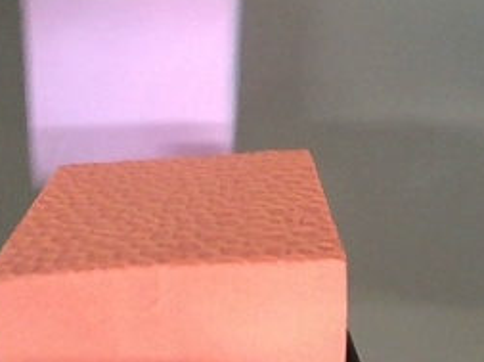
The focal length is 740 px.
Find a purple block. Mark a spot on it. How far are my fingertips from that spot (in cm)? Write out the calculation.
Where the fingertips would meet: pixel (187, 359), depth ≈ 16.4 cm
Purple block: pixel (131, 23), depth ≈ 21.1 cm
Ahead = object depth − fingertip depth = 21.1 − 16.4 = 4.7 cm
Right of the fingertips ≈ -1.9 cm
Down from the fingertips ≈ -7.8 cm
Distance = √(ahead² + right² + down²) = √(4.7² + (-1.9)² + (-7.8)²) = 9.3 cm
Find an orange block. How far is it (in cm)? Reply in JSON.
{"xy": [165, 295], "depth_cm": 11.8}
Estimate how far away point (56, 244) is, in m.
0.130
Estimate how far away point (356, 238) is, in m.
0.295
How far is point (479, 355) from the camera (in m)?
0.313
